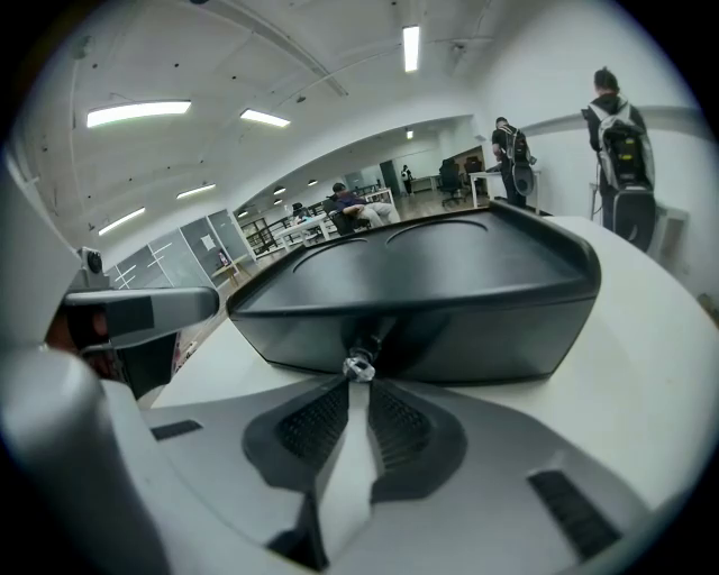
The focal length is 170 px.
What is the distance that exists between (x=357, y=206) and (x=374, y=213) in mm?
314

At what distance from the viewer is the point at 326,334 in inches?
3.71

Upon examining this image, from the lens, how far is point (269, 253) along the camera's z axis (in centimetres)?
483.8

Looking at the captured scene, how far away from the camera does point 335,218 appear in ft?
7.32

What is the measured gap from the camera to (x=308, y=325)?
94 millimetres

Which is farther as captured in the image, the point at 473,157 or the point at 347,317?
the point at 473,157

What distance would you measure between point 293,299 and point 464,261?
0.341 ft

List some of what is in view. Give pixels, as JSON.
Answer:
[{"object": "small packet", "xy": [357, 365]}]

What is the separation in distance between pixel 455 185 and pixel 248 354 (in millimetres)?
4784

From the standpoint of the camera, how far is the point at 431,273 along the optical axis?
0.08 m

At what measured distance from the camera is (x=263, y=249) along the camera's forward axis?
4957mm

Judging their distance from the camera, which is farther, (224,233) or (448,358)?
(224,233)

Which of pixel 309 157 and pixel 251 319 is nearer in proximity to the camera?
pixel 251 319

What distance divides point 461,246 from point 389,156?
5.32 meters

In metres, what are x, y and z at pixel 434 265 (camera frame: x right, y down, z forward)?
(0.039, -0.013, 0.086)

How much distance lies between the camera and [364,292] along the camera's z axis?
86 millimetres

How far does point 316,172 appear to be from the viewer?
13.317 feet

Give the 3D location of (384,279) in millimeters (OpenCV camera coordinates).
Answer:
(13, -6, 91)
